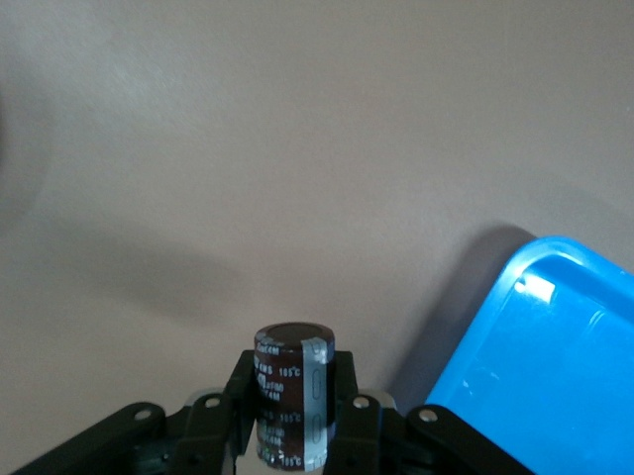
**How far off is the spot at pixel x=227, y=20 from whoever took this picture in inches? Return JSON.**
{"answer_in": 9.1}

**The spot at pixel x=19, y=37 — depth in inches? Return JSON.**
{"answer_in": 8.6}

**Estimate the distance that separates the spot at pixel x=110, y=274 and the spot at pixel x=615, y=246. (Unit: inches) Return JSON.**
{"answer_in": 14.0}

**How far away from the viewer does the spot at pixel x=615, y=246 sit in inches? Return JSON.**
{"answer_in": 11.1}

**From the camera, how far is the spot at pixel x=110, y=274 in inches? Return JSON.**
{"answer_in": 9.6}

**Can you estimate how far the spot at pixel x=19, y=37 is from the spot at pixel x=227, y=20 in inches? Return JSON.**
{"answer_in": 4.6}

